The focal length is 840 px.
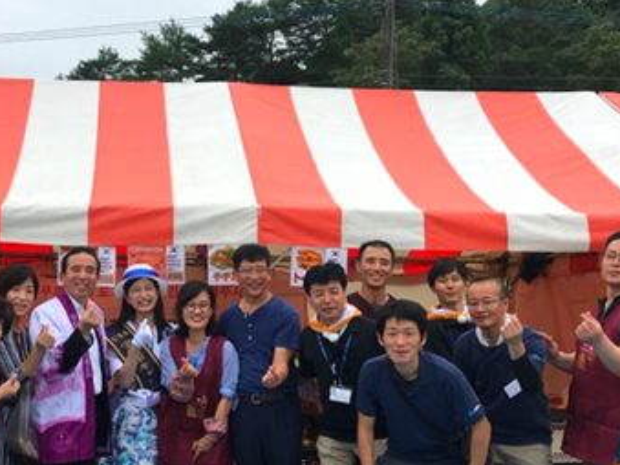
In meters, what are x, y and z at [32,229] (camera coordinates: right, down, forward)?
(-1.32, -0.02, 3.89)

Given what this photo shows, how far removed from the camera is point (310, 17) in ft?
95.8

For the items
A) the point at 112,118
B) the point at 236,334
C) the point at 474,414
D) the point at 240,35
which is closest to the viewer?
the point at 474,414

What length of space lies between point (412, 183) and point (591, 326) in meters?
1.66

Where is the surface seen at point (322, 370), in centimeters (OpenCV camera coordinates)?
(5, 59, 353)

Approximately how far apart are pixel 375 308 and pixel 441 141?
1875mm

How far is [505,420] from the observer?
3456mm

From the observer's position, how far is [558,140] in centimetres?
539

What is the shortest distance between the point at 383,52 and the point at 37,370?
74.4ft

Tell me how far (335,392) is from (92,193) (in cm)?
160

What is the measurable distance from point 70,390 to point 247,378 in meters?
0.75

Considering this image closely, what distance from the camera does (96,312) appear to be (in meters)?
3.29

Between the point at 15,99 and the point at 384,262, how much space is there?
2844 millimetres

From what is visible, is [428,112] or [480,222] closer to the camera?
[480,222]

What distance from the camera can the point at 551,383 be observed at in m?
6.42

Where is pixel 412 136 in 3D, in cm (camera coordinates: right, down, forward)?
(63, -59, 533)

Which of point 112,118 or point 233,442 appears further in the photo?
point 112,118

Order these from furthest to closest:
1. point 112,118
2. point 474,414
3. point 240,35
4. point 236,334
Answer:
point 240,35 → point 112,118 → point 236,334 → point 474,414

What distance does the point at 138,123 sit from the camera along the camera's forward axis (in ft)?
16.6

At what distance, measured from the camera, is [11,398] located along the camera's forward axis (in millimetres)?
3167

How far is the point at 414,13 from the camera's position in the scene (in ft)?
95.6

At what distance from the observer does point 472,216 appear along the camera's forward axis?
424cm

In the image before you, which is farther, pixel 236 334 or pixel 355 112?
pixel 355 112
